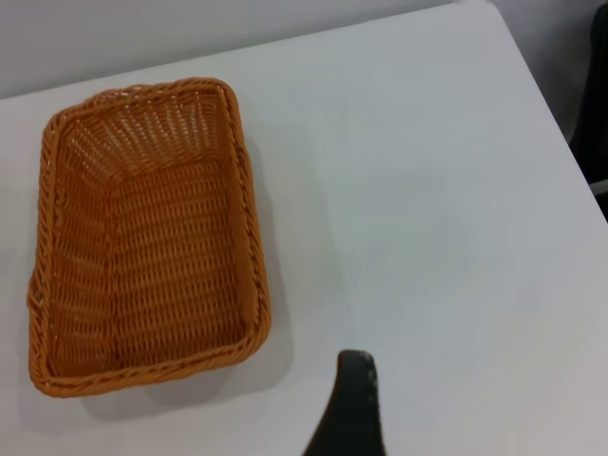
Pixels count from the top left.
Operator: Can you see the brown basket?
Robot: yes
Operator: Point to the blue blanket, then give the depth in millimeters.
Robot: I can't spot any blue blanket.
